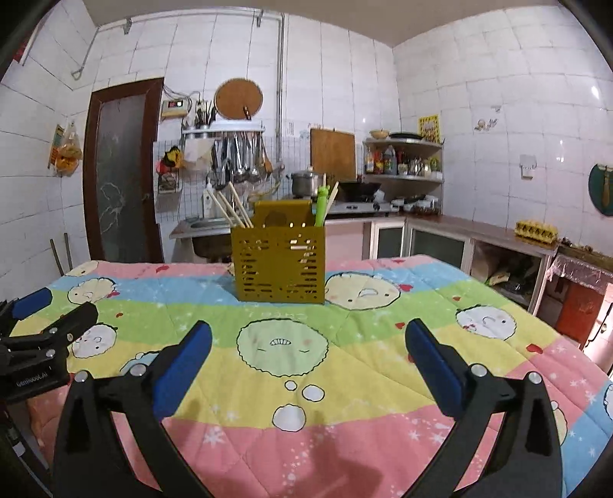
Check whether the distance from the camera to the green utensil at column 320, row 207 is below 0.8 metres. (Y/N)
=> Y.
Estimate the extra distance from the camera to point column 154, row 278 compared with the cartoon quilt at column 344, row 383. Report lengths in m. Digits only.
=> 0.248
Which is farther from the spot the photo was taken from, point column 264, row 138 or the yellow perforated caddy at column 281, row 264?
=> point column 264, row 138
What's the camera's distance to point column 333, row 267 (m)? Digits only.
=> 0.524
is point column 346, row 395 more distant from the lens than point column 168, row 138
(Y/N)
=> N.
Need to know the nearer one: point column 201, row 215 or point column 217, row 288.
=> point column 217, row 288
